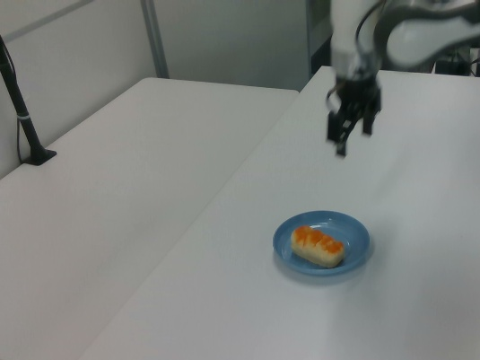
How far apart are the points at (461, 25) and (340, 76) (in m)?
0.244
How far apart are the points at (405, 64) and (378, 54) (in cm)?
11.2
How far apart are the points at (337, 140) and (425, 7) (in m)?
0.295
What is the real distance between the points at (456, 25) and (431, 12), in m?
0.041
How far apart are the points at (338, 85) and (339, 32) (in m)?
0.102
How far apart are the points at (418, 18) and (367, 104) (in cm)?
25.7
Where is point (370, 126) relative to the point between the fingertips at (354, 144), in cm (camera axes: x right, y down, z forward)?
3.1, -3.7, 0.7
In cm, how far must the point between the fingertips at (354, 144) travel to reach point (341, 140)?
7.0
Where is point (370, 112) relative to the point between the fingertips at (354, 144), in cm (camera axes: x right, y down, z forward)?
2.7, -5.6, -3.5
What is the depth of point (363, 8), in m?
0.866
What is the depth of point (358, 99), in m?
0.980
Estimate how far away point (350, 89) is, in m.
0.970
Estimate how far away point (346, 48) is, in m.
0.919
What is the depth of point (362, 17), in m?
0.875
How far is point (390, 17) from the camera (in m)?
0.795
